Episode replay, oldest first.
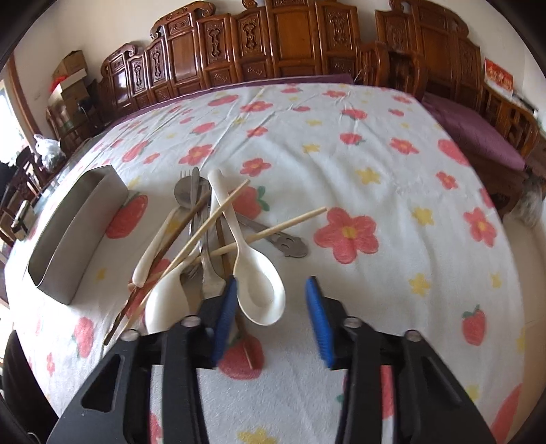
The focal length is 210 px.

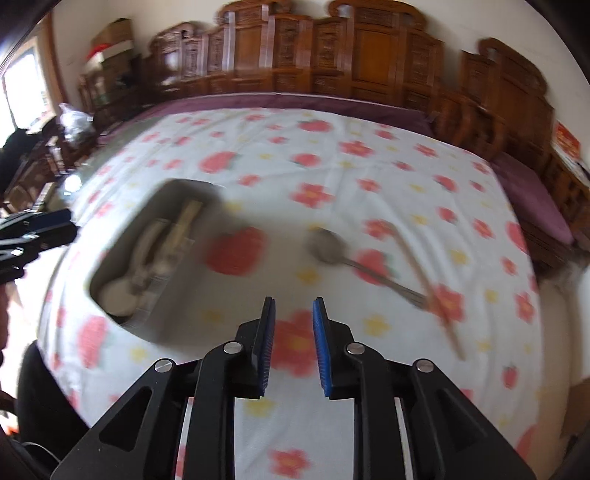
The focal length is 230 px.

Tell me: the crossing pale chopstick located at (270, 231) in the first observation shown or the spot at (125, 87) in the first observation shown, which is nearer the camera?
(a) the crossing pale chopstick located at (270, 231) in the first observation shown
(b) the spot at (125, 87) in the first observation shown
a
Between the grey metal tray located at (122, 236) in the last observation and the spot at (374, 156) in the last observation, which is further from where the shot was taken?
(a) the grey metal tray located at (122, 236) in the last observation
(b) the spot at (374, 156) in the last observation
b
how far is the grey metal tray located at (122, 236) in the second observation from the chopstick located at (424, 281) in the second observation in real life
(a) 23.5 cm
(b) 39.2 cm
b
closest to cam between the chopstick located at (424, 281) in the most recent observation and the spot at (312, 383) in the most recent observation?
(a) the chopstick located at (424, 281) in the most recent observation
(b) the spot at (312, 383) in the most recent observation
b
